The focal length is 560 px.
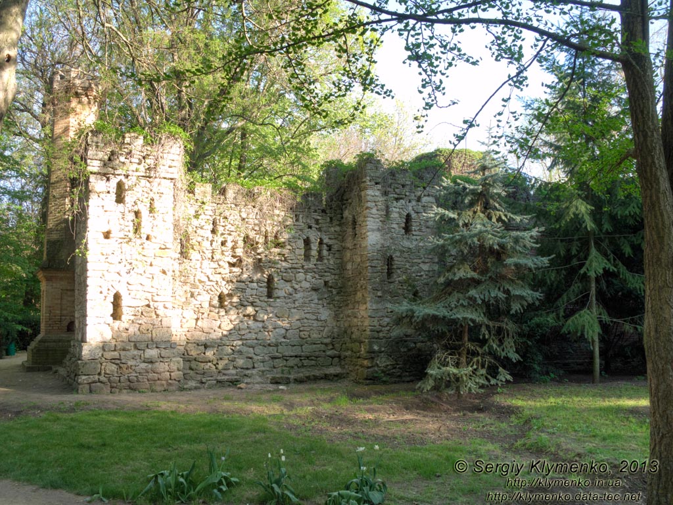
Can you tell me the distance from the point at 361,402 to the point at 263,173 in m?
11.0

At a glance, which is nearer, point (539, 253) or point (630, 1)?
point (630, 1)

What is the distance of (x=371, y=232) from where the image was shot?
12969mm

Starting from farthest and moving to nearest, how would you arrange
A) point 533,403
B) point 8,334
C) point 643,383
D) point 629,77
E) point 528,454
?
1. point 8,334
2. point 643,383
3. point 533,403
4. point 528,454
5. point 629,77

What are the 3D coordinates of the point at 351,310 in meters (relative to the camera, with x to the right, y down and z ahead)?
(0.37, 1.36, 13.38)

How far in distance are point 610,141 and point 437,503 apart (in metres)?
5.29

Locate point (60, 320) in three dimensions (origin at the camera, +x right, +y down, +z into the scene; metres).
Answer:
(-7.80, 1.92, 15.95)

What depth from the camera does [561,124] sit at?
8312 millimetres

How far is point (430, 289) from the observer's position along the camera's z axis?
12.3 meters

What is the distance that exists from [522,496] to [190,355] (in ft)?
27.3

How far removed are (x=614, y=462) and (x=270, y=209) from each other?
9044 mm

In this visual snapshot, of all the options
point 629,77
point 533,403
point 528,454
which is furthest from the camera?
point 533,403

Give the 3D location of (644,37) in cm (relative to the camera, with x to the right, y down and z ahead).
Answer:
(269, -188, 493)

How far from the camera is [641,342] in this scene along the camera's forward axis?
44.0 feet

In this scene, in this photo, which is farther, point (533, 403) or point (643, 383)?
point (643, 383)

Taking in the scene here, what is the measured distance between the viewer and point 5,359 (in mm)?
20266

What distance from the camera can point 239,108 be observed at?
16.7 meters

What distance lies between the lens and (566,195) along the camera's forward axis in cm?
1128

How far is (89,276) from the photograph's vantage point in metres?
10.6

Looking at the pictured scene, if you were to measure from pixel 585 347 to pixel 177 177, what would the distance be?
10881mm

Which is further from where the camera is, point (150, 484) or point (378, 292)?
point (378, 292)

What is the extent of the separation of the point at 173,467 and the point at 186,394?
5921mm

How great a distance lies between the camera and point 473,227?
1084 centimetres
